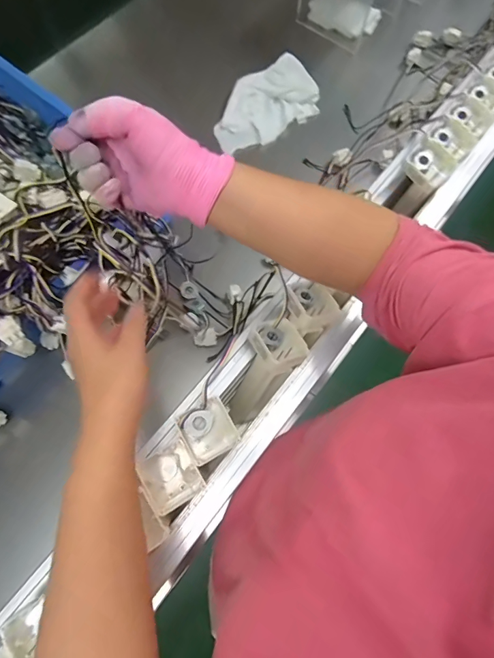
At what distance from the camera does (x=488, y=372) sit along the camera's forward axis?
226 mm

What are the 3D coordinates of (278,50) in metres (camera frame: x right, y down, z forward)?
(0.095, -0.845, 1.181)

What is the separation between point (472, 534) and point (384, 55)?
1.132 m

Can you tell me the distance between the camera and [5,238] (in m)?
0.418

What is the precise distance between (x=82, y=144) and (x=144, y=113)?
54 millimetres

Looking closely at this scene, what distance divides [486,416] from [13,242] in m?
0.458

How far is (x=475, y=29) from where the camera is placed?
93.7 centimetres

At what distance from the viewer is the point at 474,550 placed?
18.9 cm

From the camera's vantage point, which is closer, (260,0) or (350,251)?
(350,251)

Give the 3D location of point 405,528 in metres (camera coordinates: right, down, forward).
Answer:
(0.089, 0.112, 0.218)

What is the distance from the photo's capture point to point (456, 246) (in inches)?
12.47

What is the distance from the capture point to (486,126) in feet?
1.783

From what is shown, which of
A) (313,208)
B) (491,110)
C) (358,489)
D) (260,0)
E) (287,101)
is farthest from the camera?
(260,0)

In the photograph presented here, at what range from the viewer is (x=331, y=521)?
25.1cm

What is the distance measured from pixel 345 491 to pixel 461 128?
0.523 m

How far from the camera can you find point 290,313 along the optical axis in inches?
17.75

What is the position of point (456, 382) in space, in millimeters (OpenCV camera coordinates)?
(129, 33, 241)

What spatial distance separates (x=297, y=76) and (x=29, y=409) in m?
0.768

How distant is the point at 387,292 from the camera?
32.7 cm

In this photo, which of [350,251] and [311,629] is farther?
[350,251]

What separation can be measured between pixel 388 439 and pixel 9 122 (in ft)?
2.300

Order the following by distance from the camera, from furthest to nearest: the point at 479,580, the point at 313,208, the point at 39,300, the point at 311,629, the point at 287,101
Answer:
the point at 287,101 → the point at 39,300 → the point at 313,208 → the point at 311,629 → the point at 479,580

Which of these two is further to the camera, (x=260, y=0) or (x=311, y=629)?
(x=260, y=0)
